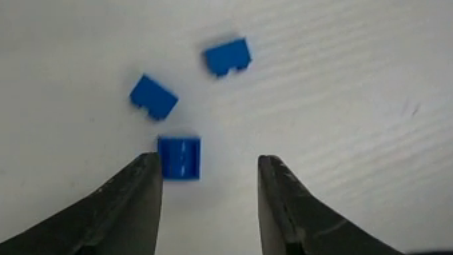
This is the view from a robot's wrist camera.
**Which vertical edge of the frame is not the closest one to the small blue brick at pixel (x=148, y=95), right or left? Format: JSON**
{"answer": "right"}

**If a pan meant to centre the small blue brick at pixel (x=148, y=95) went the wrong way, which edge of the view would the small blue brick at pixel (x=148, y=95) drift toward, right or left? Format: JSON**
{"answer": "left"}

